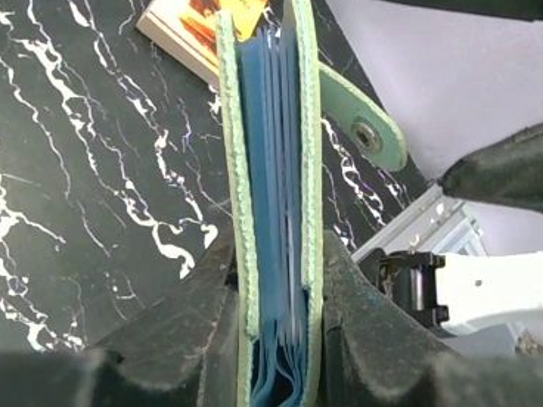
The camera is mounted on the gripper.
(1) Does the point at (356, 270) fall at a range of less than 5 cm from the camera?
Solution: no
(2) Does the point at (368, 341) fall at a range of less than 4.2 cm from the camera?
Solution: no
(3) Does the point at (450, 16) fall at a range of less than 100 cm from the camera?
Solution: yes
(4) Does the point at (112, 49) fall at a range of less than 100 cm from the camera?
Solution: yes
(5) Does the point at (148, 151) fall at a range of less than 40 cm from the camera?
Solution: no
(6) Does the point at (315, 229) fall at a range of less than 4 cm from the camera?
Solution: no
